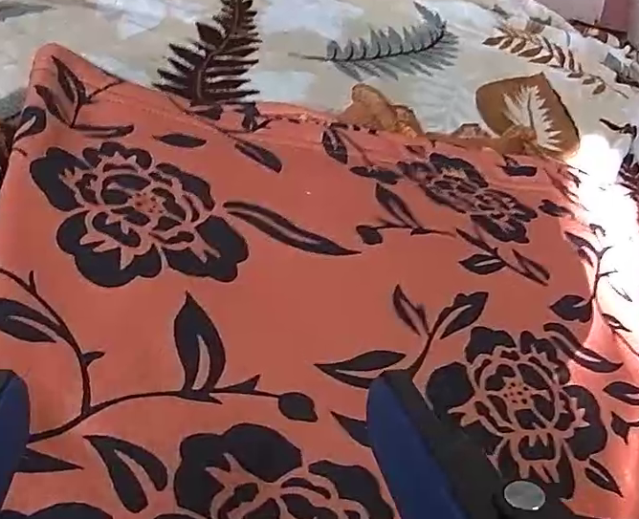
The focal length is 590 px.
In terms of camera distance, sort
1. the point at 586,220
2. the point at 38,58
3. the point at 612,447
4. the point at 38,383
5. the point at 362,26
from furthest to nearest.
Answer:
the point at 362,26 → the point at 586,220 → the point at 38,58 → the point at 612,447 → the point at 38,383

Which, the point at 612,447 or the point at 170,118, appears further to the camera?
the point at 170,118

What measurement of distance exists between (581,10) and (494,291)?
70.5 centimetres

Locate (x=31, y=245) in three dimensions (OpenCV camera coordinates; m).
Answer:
(-0.089, -0.004, 0.167)

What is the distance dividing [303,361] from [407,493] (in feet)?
0.29

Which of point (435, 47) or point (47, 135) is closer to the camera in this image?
point (47, 135)

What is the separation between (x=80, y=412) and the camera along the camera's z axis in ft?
0.46

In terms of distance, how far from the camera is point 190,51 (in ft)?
1.18

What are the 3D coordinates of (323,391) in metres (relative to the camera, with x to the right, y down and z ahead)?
(0.002, 0.039, 0.173)

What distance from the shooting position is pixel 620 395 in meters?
0.22

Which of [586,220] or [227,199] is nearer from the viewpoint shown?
[227,199]

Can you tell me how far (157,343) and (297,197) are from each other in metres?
0.10

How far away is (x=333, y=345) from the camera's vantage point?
0.19 metres

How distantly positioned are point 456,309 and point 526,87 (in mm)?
397

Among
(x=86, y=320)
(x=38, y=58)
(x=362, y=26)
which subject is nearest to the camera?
(x=86, y=320)

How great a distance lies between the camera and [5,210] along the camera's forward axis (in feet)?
0.56

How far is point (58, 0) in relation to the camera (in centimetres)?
35.4

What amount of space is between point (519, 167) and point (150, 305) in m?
0.26

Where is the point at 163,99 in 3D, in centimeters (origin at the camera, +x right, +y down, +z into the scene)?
(-7.3, -7.6, 26.5)

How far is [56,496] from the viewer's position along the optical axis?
0.399 ft

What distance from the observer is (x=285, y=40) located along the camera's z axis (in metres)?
0.42

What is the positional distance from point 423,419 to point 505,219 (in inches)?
8.19

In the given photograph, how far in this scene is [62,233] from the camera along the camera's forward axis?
0.579 feet
